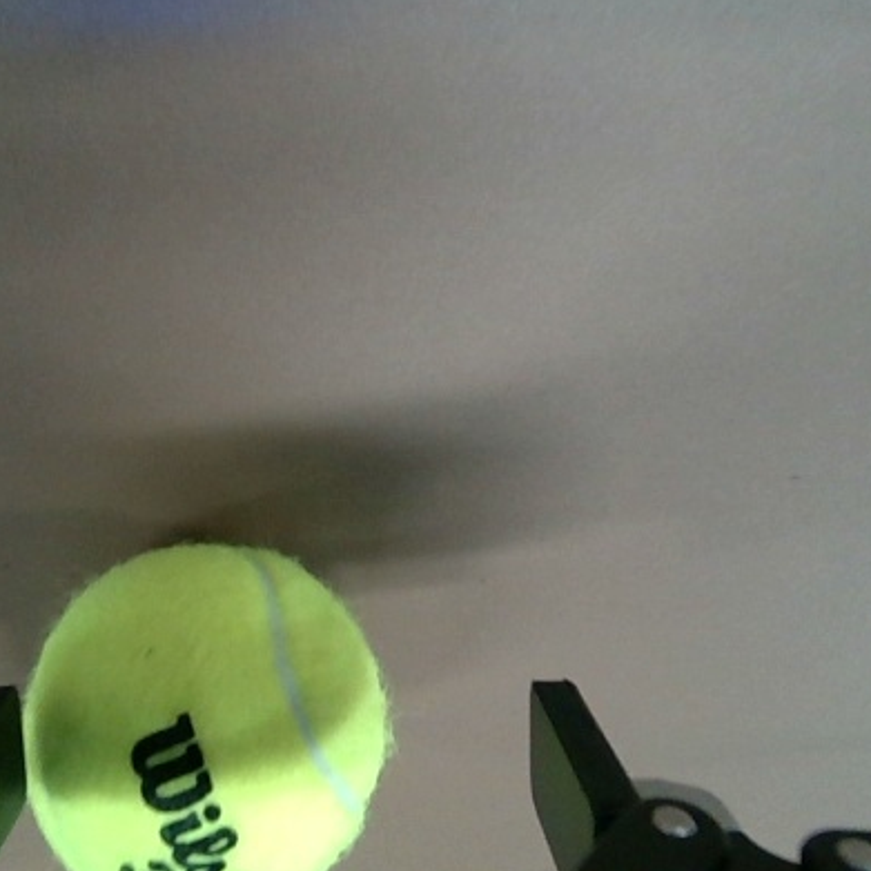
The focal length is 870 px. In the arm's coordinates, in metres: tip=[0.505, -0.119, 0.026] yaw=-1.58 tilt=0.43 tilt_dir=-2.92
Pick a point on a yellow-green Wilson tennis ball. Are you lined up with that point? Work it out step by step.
Yellow-green Wilson tennis ball: at (208, 729)
Going straight down, the gripper lands at: (278, 700)
Offset right in the picture: about -0.012 m
Offset up in the picture: about 0.019 m (measured in the arm's xy plane; from this camera angle, the point appears below the landing spot)
Picture right, in the arm's axes = (cos(yaw), sin(yaw)) = (cos(-1.58), sin(-1.58)) = (-0.009, -1.000)
Picture up, in the arm's axes = (-sin(yaw), cos(yaw)) = (1.000, -0.009)
Move = offset right * picture right + offset up * picture up = -0.012 * (-0.009, -1.000) + 0.019 * (1.000, -0.009) = (0.019, 0.012) m
Goal = tip + move = (0.505, -0.119) + (0.019, 0.012) = (0.524, -0.107) m
Length of the move = sqrt(0.019^2 + 0.012^2) = 0.022 m
Lined up (within 0.02 m)? 0.022 >= 0.02, so no
